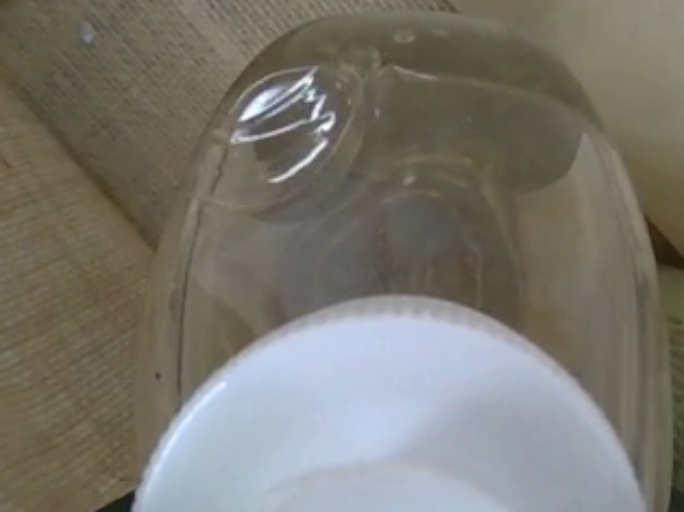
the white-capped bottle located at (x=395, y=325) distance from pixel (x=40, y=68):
8 inches
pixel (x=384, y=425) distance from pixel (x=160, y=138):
8 inches
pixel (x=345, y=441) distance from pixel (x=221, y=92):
7 inches
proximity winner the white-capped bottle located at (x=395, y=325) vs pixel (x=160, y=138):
The white-capped bottle located at (x=395, y=325)
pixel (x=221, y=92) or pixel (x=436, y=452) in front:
Pixel (x=436, y=452)
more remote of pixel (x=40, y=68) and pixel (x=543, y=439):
Pixel (x=40, y=68)
